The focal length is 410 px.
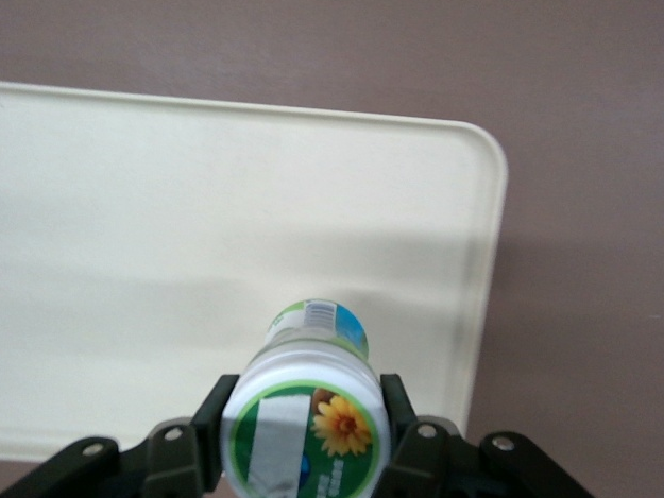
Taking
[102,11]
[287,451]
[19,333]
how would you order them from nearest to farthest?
[287,451]
[102,11]
[19,333]

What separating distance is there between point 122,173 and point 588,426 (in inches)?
15.28

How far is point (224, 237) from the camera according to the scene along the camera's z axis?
0.283 metres

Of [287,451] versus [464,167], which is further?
[464,167]

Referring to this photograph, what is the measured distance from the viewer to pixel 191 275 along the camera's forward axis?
289 mm

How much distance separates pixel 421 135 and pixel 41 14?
0.251m

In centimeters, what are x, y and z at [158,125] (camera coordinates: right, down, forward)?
(-11.4, -8.1, 26.8)

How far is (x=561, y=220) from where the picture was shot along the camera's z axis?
0.278 meters

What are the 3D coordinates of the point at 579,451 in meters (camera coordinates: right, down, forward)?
(0.194, 0.159, 0.315)

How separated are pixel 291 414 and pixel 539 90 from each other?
0.830 feet

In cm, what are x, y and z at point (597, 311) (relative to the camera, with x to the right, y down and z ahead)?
(19.2, 4.5, 29.1)

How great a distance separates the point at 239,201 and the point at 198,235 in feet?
0.124

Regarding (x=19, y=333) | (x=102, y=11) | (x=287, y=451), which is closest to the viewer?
(x=287, y=451)

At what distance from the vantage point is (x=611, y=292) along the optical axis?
288 millimetres

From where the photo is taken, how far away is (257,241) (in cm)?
28.3

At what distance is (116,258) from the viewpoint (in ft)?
0.941

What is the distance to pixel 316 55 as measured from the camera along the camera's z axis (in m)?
0.259

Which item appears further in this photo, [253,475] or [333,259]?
[333,259]

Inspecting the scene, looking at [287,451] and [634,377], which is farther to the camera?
[634,377]

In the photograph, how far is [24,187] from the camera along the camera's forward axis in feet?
0.911

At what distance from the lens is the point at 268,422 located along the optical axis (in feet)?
0.398

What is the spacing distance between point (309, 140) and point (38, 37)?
183 mm

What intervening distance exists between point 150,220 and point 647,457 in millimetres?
415
